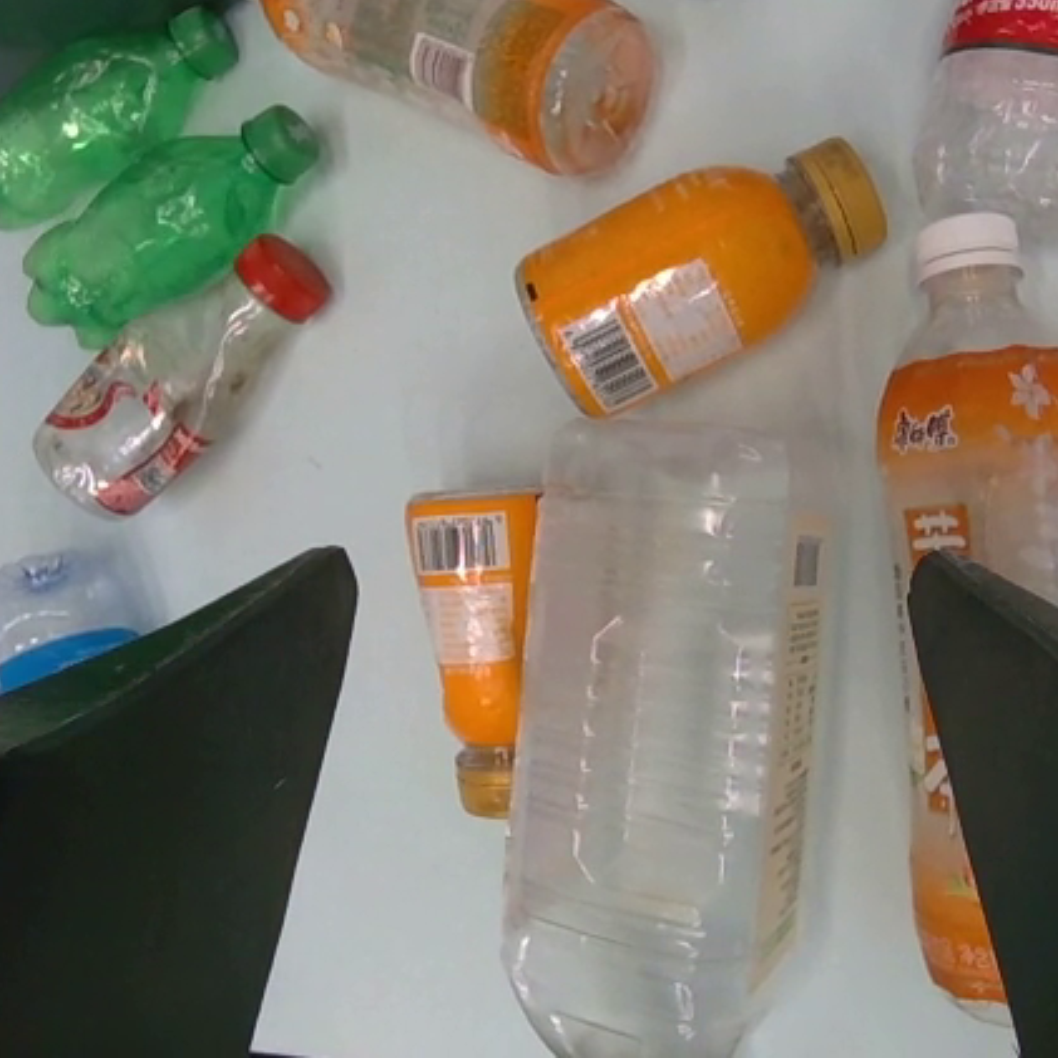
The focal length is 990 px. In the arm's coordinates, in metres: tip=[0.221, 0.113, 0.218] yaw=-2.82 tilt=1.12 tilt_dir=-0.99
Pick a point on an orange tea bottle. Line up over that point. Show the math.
Orange tea bottle: pixel (521, 59)
Spot straight below the gripper: (919, 599)
Offset right in the image ≈ -0.109 m
Offset up in the image ≈ 0.186 m
Image right, in the arm's axes = (cos(yaw), sin(yaw)) = (cos(-2.82), sin(-2.82)) = (-0.949, -0.316)
Image up, in the arm's axes = (-sin(yaw), cos(yaw)) = (0.316, -0.949)
Move = offset right × image right + offset up × image up = -0.109 × (-0.949, -0.316) + 0.186 × (0.316, -0.949) = (0.162, -0.142) m
Goal = tip + move = (0.221, 0.113) + (0.162, -0.142) = (0.383, -0.029) m
Length of the move = √(0.162² + (-0.142)²) = 0.215 m
Lined up before moving (within 0.02 m)? 0.215 ≥ 0.02, so no
